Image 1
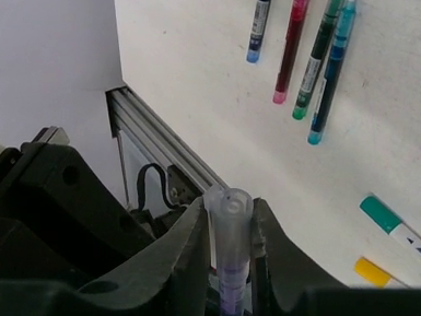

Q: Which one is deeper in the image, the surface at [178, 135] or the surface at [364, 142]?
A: The surface at [178, 135]
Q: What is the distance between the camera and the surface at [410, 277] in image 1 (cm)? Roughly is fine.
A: 30 centimetres
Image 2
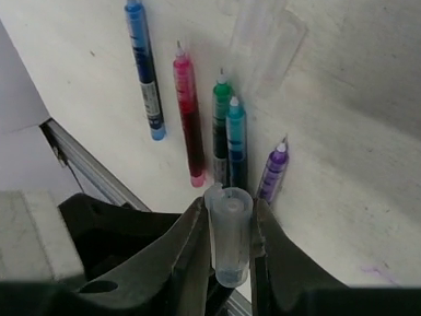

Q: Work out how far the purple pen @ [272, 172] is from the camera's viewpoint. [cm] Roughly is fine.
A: 22 centimetres
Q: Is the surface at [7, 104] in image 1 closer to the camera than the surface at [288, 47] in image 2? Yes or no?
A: No
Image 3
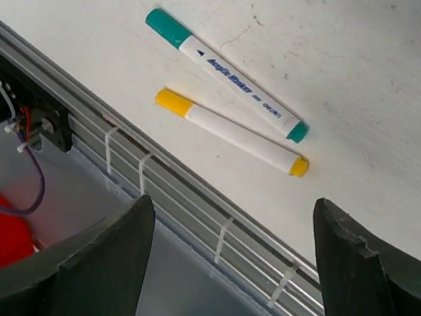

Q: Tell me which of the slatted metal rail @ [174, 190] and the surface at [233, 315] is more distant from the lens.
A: The surface at [233, 315]
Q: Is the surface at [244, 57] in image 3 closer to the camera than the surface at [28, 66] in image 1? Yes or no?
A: Yes
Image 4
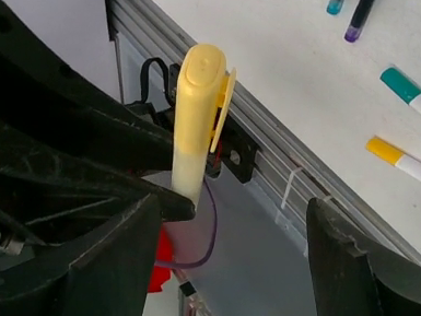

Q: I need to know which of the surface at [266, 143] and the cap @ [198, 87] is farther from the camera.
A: The surface at [266, 143]
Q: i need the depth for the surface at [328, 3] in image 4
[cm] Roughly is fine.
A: 32 centimetres
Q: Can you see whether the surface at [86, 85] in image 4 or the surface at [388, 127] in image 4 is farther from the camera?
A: The surface at [388, 127] in image 4
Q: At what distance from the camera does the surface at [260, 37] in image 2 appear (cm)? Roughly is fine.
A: 17 centimetres
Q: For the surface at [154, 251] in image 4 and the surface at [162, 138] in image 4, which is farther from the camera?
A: The surface at [162, 138] in image 4
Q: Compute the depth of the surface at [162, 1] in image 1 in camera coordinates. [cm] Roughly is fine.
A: 51 centimetres
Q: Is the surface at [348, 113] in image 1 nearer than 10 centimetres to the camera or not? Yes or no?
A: No
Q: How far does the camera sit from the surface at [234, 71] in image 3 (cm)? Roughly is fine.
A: 25 centimetres
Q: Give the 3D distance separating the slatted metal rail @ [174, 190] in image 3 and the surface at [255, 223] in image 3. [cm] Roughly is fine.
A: 10 centimetres
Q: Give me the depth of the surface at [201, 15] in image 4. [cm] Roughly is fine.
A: 51 centimetres
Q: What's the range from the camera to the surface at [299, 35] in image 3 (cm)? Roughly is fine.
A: 21 centimetres
